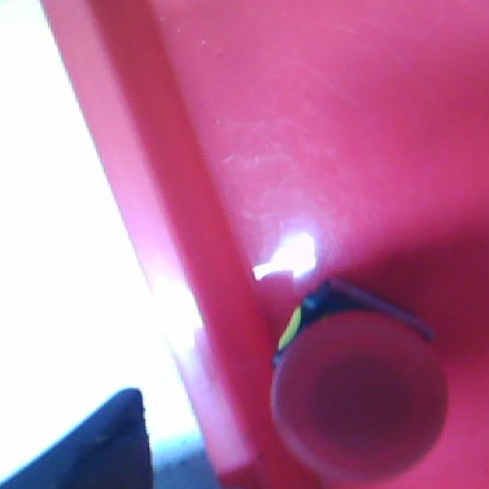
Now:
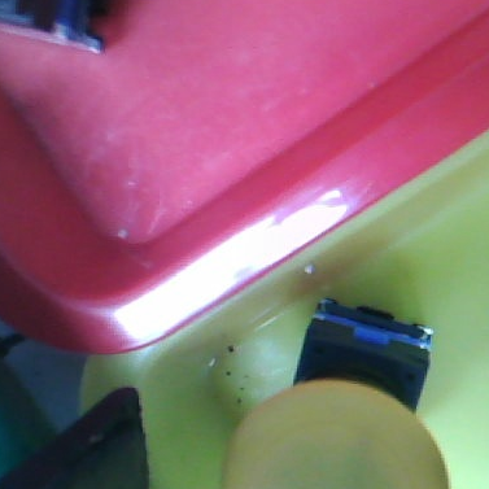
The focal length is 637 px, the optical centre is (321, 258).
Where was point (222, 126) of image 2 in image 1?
[472, 470]
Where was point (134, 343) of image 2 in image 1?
out of view
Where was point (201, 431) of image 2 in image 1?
out of view
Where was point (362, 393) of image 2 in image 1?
moved
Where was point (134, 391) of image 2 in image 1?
on the gripper
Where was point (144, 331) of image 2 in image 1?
out of view
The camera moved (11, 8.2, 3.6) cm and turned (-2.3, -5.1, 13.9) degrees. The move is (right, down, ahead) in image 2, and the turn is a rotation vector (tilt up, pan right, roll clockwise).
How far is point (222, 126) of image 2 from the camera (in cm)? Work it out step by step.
Match in image 1: (472, 470)
Lens distortion: small
Corrected for the turn = (472, 470) rotated by (2.3, 5.1, -13.9) degrees = (576, 398)
Shift in x = 576 - 222 = 354 px
Pixels from centre = 576 - 321 = 255 px
Depth = (focal length * move right - pixels from centre * move ahead) / shift = (637 * 11 - 255 * 3.6) / 354 = (7007 - 918) / 354 = 6089 / 354 = 17.2 cm
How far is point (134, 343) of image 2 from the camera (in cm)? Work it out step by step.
Match in image 1: out of view, so can't triangulate
Depth ≈ 15.2 cm
